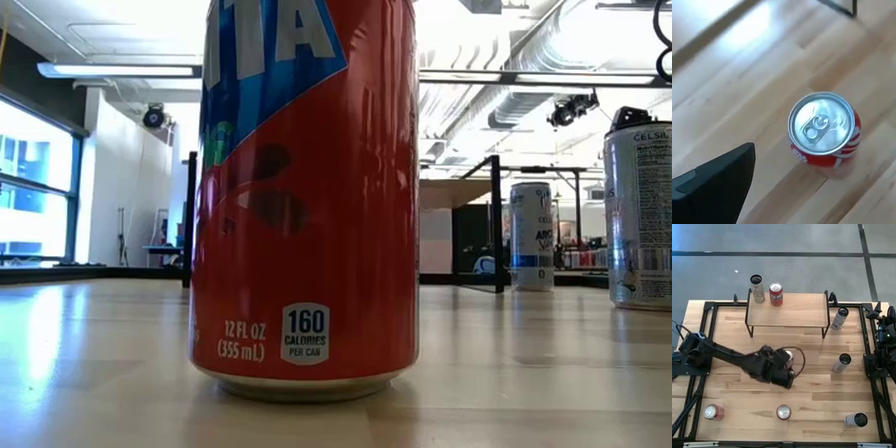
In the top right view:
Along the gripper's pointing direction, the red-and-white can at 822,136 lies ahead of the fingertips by 2.1 inches.
